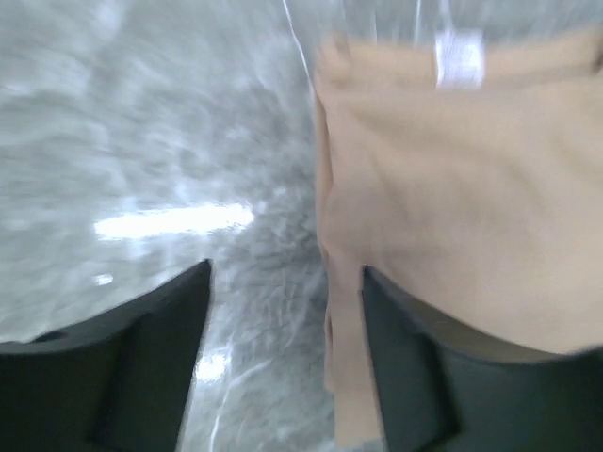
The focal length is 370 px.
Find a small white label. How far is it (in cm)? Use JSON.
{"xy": [459, 49], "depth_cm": 23.3}
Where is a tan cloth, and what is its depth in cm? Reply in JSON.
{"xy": [464, 192], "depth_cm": 21.1}
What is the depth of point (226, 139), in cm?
22.4
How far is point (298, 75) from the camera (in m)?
0.23
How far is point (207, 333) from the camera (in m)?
0.23
